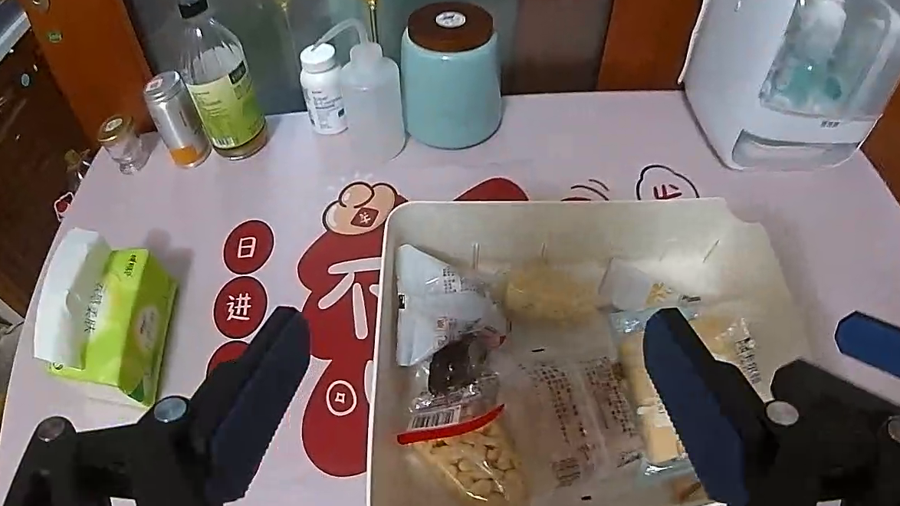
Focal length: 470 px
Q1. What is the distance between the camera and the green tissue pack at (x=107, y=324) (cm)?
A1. 29 cm.

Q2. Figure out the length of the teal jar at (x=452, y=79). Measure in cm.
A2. 16 cm.

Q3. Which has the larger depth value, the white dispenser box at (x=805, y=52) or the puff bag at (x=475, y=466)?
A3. The white dispenser box.

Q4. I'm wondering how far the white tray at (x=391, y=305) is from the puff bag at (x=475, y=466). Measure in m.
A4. 0.13 m.

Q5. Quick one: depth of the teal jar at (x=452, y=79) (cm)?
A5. 45 cm.

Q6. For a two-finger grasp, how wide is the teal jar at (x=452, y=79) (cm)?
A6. 10 cm.

